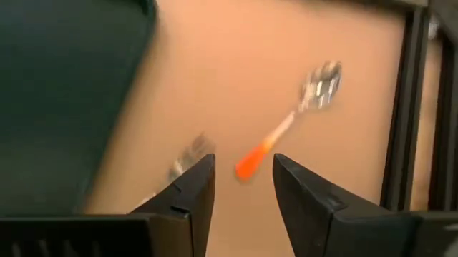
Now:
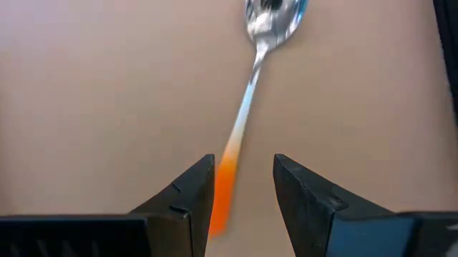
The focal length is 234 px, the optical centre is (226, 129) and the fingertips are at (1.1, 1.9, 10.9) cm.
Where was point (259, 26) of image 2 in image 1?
[309, 90]
